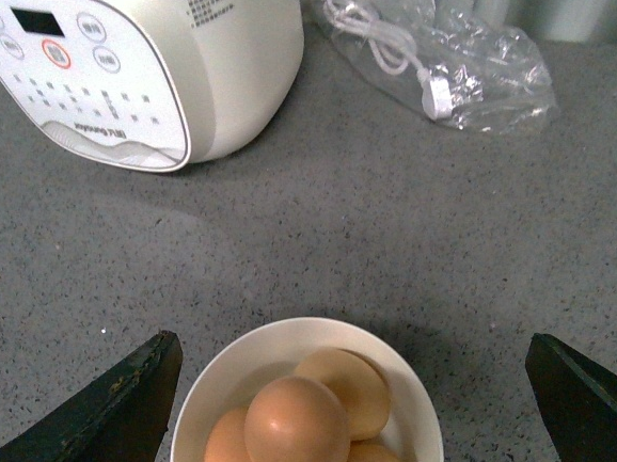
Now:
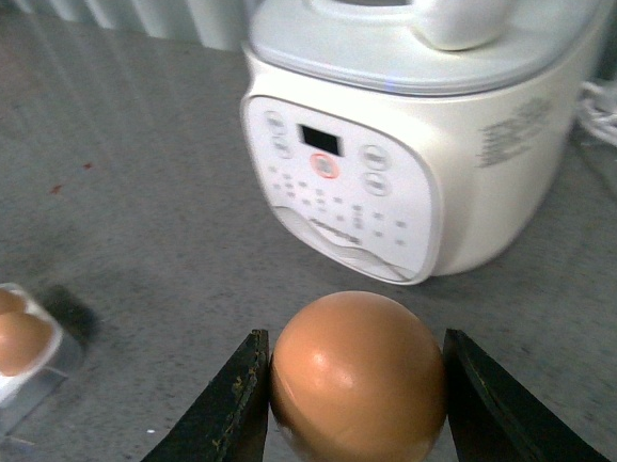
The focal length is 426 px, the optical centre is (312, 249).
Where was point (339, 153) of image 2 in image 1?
[60, 32]
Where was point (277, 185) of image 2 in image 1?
[31, 96]
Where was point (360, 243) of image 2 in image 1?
[125, 135]
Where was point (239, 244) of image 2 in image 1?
[21, 180]
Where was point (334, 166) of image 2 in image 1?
[63, 51]
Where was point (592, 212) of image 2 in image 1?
[344, 89]
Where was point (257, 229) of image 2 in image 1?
[40, 163]
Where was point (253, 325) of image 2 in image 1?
[45, 246]
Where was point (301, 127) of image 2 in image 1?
[14, 12]
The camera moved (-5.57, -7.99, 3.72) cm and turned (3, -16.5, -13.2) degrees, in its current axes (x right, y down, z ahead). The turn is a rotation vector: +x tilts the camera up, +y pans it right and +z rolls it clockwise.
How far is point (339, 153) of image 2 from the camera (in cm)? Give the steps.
Same point in image 1: (60, 32)
Lens distortion: small
Without the rotation = (60, 32) rotated by (-3, 16.5, 13.2) degrees = (253, 47)
Parallax in y = 47 − 153 = -106 px
Pixels from centre = 47 − 249 = -202 px
Depth = (focal length × move down − pixels from centre × move ahead) ÷ parallax = (426 × (-7.99) − (-202) × 3.72) ÷ (-106) = (-3403.74 − (-751.44)) ÷ (-106) = -2652.3 ÷ (-106) = 25.0 cm
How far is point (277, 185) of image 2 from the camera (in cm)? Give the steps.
Same point in image 1: (31, 96)
Lens distortion: small
Without the rotation = (31, 96) rotated by (-3, 16.5, 13.2) degrees = (217, 98)
Parallax in y = 98 − 185 = -87 px
Pixels from centre = 98 − 249 = -151 px
Depth = (focal length × move down − pixels from centre × move ahead) ÷ parallax = (426 × (-7.99) − (-151) × 3.72) ÷ (-87) = (-3403.74 − (-561.72)) ÷ (-87) = -2842.02 ÷ (-87) = 32.7 cm
